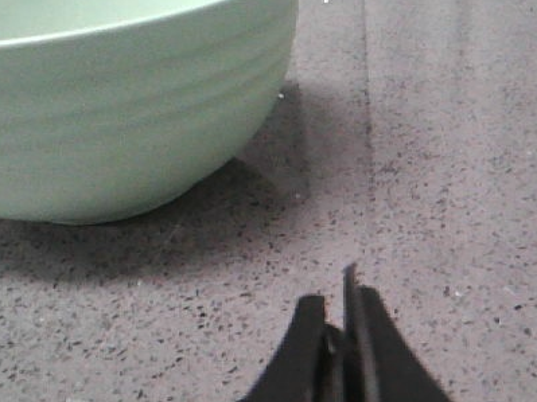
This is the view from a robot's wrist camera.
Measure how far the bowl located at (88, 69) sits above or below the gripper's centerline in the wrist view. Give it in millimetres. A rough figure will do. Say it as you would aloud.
twenty-seven millimetres up
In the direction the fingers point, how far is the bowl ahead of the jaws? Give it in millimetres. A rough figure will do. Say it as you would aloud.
ninety-seven millimetres
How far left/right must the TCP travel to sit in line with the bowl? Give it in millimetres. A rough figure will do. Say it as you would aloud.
seventy-five millimetres to the left
